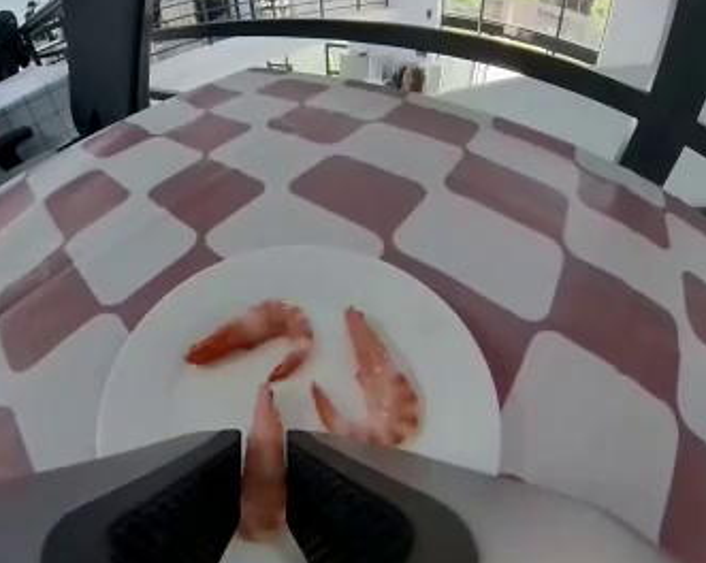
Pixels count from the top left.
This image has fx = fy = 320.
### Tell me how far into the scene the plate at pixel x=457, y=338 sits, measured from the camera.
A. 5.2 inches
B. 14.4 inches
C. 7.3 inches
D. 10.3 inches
A

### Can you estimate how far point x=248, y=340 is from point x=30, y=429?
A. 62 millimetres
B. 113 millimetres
B

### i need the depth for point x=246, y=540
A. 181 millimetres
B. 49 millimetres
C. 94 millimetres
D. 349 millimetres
C

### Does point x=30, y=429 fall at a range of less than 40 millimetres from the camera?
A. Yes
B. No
B

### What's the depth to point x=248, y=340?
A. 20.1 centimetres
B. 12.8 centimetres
B

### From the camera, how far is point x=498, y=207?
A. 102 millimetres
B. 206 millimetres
B

